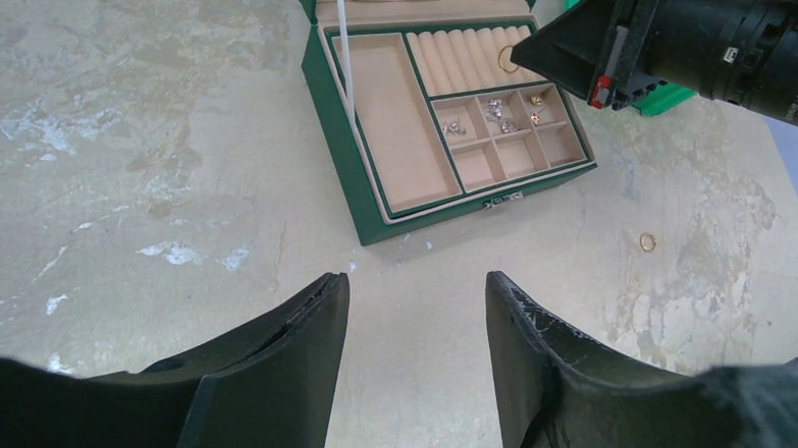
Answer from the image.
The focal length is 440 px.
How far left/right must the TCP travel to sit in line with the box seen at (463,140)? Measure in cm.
Right 2.9 centimetres.

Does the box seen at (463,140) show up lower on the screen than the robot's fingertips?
No.

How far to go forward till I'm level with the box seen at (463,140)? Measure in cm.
22.2 centimetres.

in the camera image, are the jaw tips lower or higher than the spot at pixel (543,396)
Higher.

